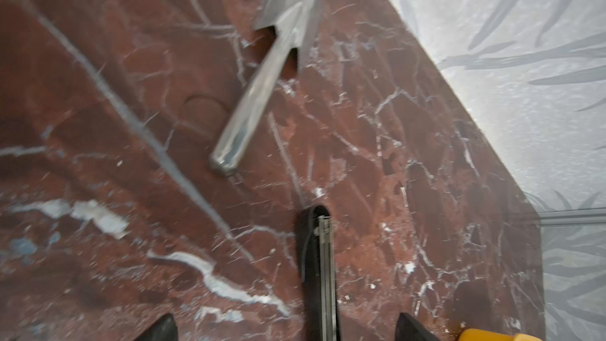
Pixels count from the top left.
the depth move for the marble at pixel (112, 235) to reach the metal trowel at pixel (292, 15), relative to the camera, is farther
Carrying the marble at pixel (112, 235) to the metal trowel at pixel (292, 15) means a horizontal move to the right in the frame.
The answer for where the marble at pixel (112, 235) is vertically in the image relative to the metal trowel at pixel (292, 15) is down.
